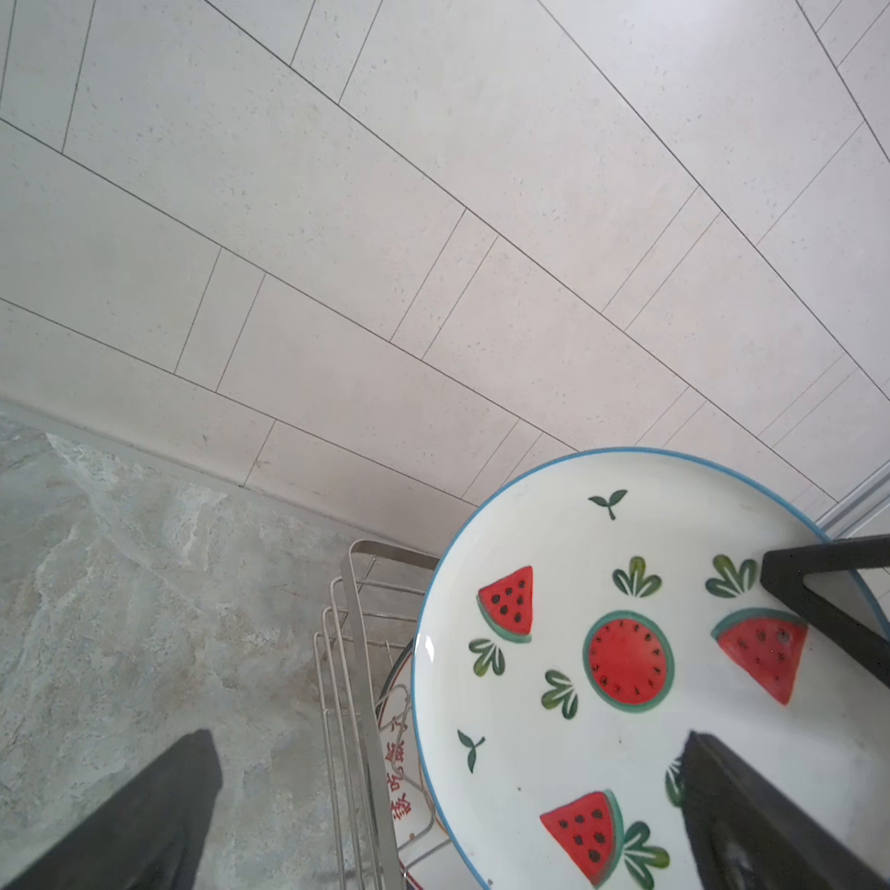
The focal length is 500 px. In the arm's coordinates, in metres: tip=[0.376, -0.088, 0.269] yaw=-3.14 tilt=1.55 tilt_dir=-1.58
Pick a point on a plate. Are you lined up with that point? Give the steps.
Plate: at (606, 635)
Going straight down, the gripper lands: below the image
Error right in the image ≈ 0.114 m
Error up in the image ≈ 0.118 m
Image right, in the arm's axes = (cos(yaw), sin(yaw)) = (cos(-3.14), sin(-3.14)) = (-1.000, -0.002)
Image up, in the arm's axes = (-sin(yaw), cos(yaw)) = (0.002, -1.000)
Move = error right × image right + error up × image up = 0.114 × (-1.000, -0.002) + 0.118 × (0.002, -1.000) = (-0.114, -0.118) m
New position = tip + move = (0.376, -0.088) + (-0.114, -0.118) = (0.262, -0.206) m
Distance to move = √((-0.114)² + (-0.118)²) = 0.164 m
Lined up (within 0.02 m)? 0.164 ≥ 0.02, so no
